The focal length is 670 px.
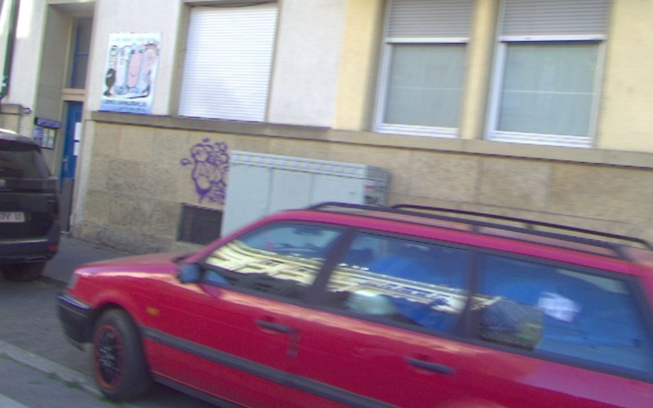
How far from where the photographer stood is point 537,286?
3.15 meters

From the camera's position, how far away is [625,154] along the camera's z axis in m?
6.29

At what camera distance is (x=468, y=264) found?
3.74 m

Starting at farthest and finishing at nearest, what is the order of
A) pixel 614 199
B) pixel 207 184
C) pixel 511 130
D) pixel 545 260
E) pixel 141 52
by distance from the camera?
1. pixel 141 52
2. pixel 207 184
3. pixel 511 130
4. pixel 614 199
5. pixel 545 260

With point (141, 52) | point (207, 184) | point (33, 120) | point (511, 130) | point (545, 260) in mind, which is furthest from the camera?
point (33, 120)

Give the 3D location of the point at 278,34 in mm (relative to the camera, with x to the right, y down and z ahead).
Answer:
(-609, -2144, 8900)

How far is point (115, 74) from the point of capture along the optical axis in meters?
10.7

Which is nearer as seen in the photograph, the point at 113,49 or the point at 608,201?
the point at 608,201

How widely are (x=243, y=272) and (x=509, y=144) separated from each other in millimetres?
3757

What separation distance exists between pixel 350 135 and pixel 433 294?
15.9 feet

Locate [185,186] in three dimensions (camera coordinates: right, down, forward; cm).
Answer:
(-196, -24, 966)

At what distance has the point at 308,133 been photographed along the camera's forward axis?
8.45m

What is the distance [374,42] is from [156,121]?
146 inches

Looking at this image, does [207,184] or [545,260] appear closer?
[545,260]

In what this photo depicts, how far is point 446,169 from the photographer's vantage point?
24.2ft

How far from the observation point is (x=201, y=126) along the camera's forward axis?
954cm

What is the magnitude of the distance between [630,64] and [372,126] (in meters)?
3.01

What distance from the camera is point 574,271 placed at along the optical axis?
3.11 m

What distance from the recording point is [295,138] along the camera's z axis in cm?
857

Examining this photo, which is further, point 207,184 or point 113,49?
point 113,49

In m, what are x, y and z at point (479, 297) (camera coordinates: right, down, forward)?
(0.75, 0.44, 3.24)

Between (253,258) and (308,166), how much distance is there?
374cm

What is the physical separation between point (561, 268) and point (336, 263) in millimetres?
1180
